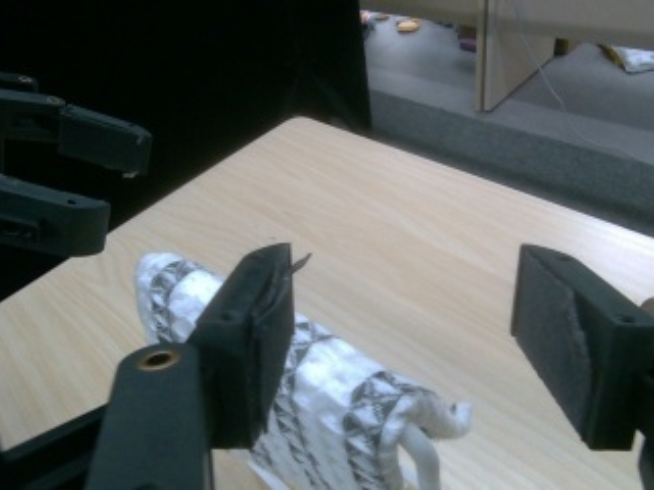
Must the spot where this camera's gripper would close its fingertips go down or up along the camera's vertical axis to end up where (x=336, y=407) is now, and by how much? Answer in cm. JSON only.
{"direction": "down", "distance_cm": 4.3}

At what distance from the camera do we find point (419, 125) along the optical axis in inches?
69.20

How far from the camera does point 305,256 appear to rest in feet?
1.522

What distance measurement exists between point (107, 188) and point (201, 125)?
1.041 feet

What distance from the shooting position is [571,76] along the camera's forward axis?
70.37 inches

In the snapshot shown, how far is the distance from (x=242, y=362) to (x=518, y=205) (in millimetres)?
445

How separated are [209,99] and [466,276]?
111.6 cm

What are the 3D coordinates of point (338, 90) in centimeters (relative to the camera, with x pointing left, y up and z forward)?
(-4.1, 52.0, 149.8)

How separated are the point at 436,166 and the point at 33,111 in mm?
416

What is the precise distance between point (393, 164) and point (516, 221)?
17.3cm

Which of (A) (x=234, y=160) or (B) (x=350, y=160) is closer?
(B) (x=350, y=160)

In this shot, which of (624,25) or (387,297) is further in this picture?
(624,25)

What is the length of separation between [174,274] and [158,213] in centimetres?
41.4

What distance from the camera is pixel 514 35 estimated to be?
1.587 meters

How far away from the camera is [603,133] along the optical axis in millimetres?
1487

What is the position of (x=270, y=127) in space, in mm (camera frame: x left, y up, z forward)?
(187, 400, 1533)

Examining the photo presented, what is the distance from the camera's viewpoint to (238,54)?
1.323 m

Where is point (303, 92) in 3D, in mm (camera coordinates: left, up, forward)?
(78, 531, 1560)

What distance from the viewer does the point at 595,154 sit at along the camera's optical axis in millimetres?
1422

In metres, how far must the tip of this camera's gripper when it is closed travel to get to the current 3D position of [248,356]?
0.050

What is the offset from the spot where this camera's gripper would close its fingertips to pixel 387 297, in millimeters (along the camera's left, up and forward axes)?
(-38, -41, 294)

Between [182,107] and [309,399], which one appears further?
[182,107]

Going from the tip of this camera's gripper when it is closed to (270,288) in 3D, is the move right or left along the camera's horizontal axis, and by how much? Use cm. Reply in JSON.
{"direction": "left", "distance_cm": 2.8}

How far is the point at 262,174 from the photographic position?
590mm

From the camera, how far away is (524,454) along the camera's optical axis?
0.287 meters

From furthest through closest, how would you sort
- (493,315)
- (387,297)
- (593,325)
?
(387,297), (493,315), (593,325)

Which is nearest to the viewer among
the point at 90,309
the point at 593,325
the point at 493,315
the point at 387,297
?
the point at 593,325
